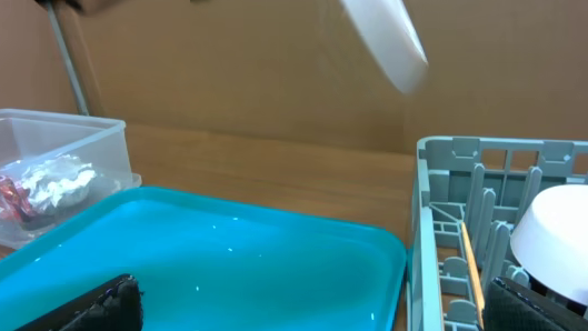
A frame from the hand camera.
Q: Order the spot at (270, 154) and the spot at (100, 113) by distance to the camera: which is closest?
A: the spot at (270, 154)
Q: Order the spot at (42, 326) and the spot at (437, 33) by distance to the camera: which is closest?
A: the spot at (42, 326)
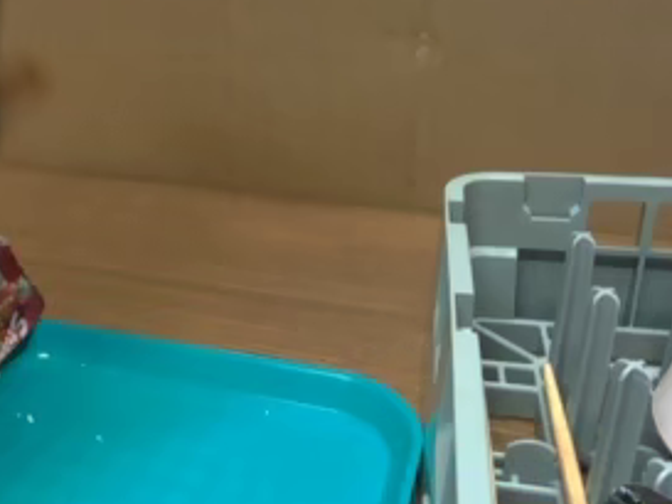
Q: Order the spot at (23, 156) and the spot at (33, 367) by distance to the camera: which is closest?
A: the spot at (33, 367)
Q: Order the spot at (540, 264) and the spot at (193, 99) by distance to the camera: which is closest?
A: the spot at (540, 264)
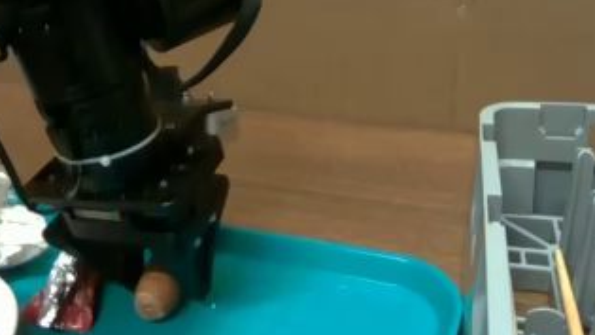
Q: Order the spot at (337, 235) and the spot at (127, 154) by distance to the camera: which is closest?
A: the spot at (127, 154)
Q: Order the spot at (301, 80) and the spot at (250, 173) by distance to the camera: which is closest?
A: the spot at (250, 173)
